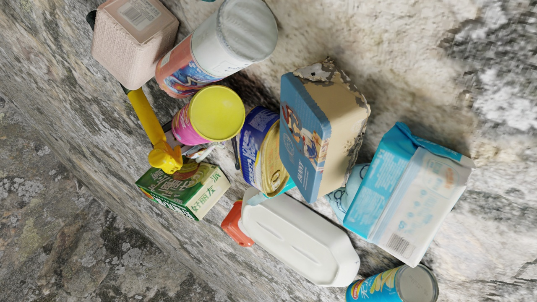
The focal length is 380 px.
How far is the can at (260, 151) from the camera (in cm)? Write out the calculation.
Edges: (255, 106), (271, 197)
True size across the line of sight ≈ 13.3 cm
Size in the image = √((271 - 255)² + (197 - 106)²) = 92 px
Distance from the camera = focal length × true size / size in the image = 380 × 13.3 / 92 = 54.9 cm
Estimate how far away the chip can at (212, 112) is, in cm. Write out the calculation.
Edges: (173, 117), (245, 117)
True size across the line of sight ≈ 10.8 cm
Size in the image = 245 - 173 = 72 px
Distance from the camera = focal length × true size / size in the image = 380 × 10.8 / 72 = 57.0 cm
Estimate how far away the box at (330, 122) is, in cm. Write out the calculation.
Edges: (325, 59), (324, 195)
True size across the line of sight ≈ 15.7 cm
Size in the image = √((325 - 324)² + (195 - 59)²) = 136 px
Distance from the camera = focal length × true size / size in the image = 380 × 15.7 / 136 = 43.9 cm
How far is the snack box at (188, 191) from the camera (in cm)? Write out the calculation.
Edges: (135, 184), (230, 184)
True size across the line of sight ≈ 22.1 cm
Size in the image = 230 - 135 = 95 px
Distance from the camera = focal length × true size / size in the image = 380 × 22.1 / 95 = 88.4 cm
